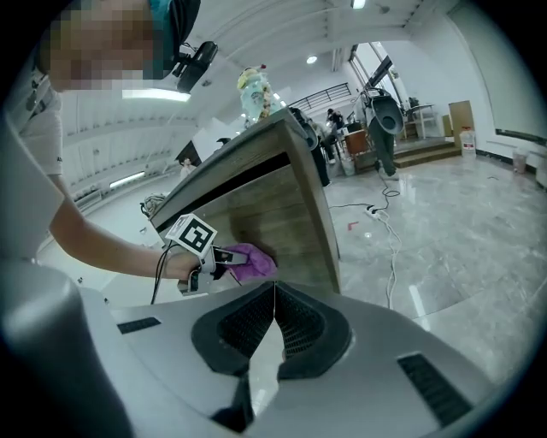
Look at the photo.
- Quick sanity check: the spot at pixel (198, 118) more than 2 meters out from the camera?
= yes
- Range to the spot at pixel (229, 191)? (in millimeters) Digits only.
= 292
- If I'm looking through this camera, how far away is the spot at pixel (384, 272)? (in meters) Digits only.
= 0.544
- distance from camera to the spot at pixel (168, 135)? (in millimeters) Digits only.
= 2579
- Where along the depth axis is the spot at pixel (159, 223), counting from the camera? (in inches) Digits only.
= 19.5
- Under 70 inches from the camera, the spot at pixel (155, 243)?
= no
